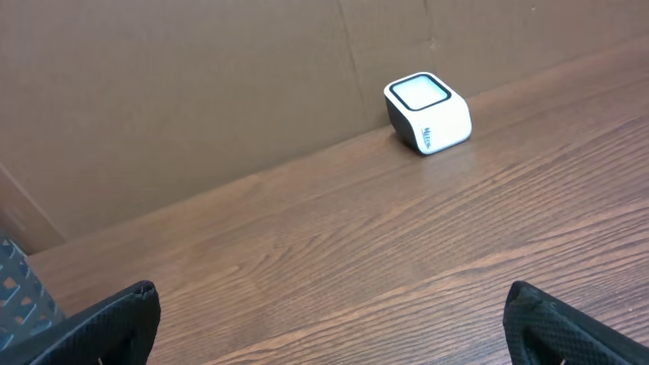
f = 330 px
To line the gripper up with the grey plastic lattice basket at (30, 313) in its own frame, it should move 25 cm left and 15 cm down.
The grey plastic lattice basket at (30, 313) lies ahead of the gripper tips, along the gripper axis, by 13 cm.
